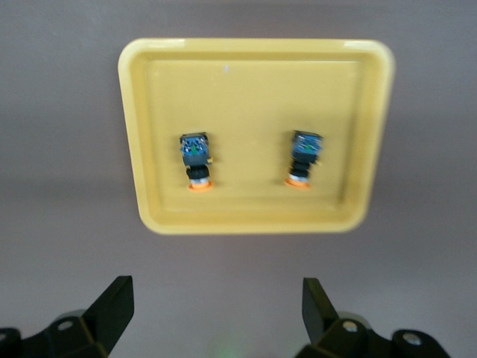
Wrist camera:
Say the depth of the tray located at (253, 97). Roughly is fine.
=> 15 in.
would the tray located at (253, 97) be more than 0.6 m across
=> No.
